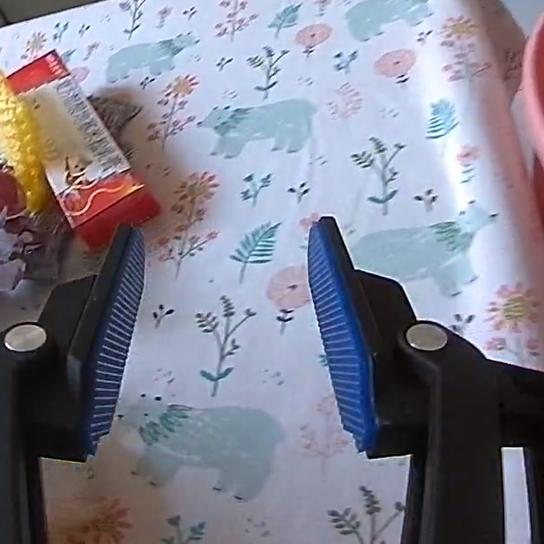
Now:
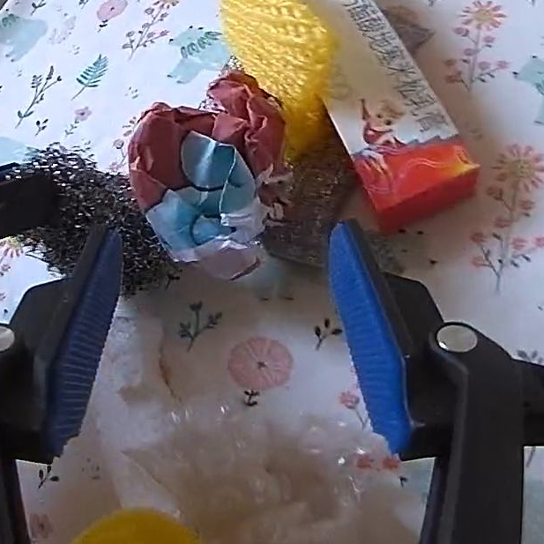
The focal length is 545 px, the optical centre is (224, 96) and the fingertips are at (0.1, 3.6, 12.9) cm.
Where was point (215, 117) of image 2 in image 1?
out of view
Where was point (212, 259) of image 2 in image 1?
out of view
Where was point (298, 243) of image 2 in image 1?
[39, 265]
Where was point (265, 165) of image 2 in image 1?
[1, 208]
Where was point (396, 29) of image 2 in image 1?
[97, 107]
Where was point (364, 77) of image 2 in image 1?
[69, 142]
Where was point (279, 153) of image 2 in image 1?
[16, 201]
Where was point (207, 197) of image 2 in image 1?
out of view
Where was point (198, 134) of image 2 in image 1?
out of view
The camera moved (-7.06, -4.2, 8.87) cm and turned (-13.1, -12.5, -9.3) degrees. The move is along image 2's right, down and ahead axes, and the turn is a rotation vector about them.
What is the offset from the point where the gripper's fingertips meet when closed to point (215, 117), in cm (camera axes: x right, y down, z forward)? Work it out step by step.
In image 1: out of view, so can't triangulate
Depth ≈ 17.0 cm
Right of the camera = (x - centre x) × depth / focal length = (215 - 224) × 17.0 / 545 = -0.3 cm
Down from the camera = (y - centre y) × depth / focal length = (117 - 96) × 17.0 / 545 = 0.7 cm
Offset = (right, down, depth) - fingertips = (-0.3, 0.7, 17.0) - (0.1, 3.6, 12.9) = (-0.4, -2.9, 4.1) cm
Would the fingertips close on that exact spot? no
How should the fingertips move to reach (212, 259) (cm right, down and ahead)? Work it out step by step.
In image 1: out of view, so can't triangulate
Depth ≈ 16.1 cm
Right of the camera ≈ -0.4 cm
Down from the camera ≈ 5.0 cm
Offset = (right, down, depth) - fingertips = (-0.4, 5.0, 16.1) - (0.1, 3.6, 12.9) = (-0.5, 1.4, 3.2) cm
Would the fingertips close on that exact spot? no
